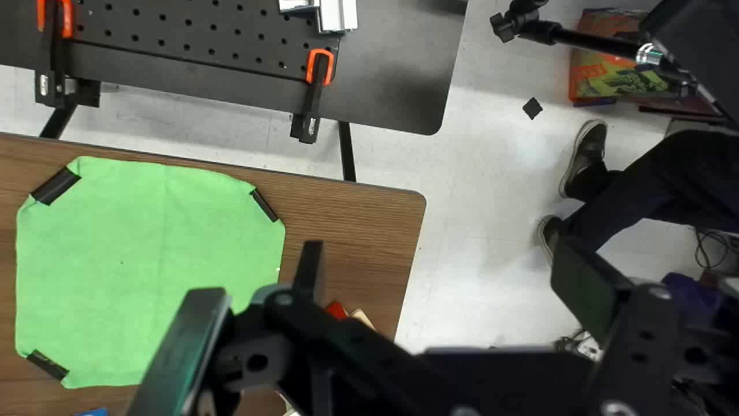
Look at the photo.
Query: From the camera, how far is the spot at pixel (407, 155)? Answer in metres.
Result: 1.248 m
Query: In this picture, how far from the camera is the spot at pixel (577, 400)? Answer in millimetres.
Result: 80 mm
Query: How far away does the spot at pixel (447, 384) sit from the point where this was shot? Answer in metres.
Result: 0.075 m
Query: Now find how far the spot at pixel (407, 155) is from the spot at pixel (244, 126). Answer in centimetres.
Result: 46.4 cm
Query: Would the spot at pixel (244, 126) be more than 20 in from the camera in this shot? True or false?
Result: true
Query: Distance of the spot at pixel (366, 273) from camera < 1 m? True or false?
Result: true
